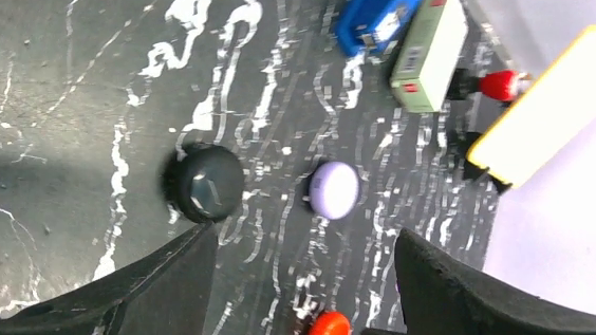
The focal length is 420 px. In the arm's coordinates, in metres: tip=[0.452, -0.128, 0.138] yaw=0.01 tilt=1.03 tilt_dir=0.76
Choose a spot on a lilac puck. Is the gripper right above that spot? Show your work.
Lilac puck: at (333, 189)
Where the gripper would land: (129, 180)
Offset right in the image ≈ 0.158 m
Offset up in the image ≈ -0.034 m
Image right, in the arm's axes = (cos(yaw), sin(yaw)) = (cos(0.01), sin(0.01)) = (1.000, 0.010)
Image up, in the arm's axes = (-sin(yaw), cos(yaw)) = (-0.010, 1.000)
Move = offset right × image right + offset up × image up = 0.158 × (1.000, 0.010) + (-0.034) × (-0.010, 1.000) = (0.158, -0.032) m
New position = tip + move = (0.452, -0.128) + (0.158, -0.032) = (0.610, -0.160) m
Length of the move = √(0.158² + (-0.032)²) = 0.161 m
Lined up (within 0.02 m)? 0.161 ≥ 0.02, so no
